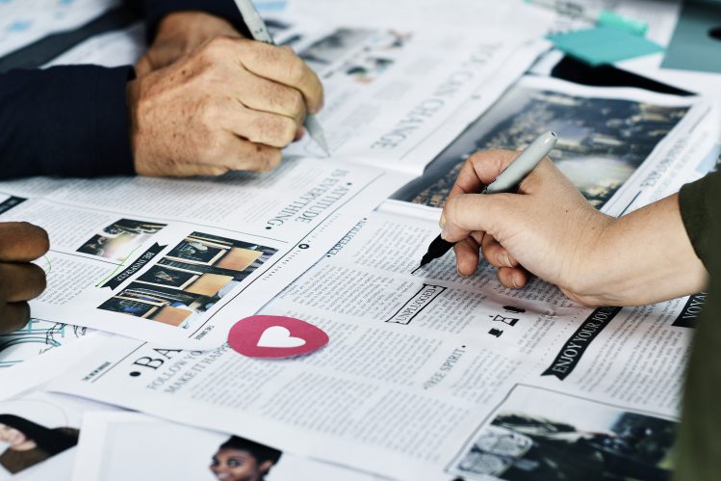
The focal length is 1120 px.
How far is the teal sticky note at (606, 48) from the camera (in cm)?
137.1
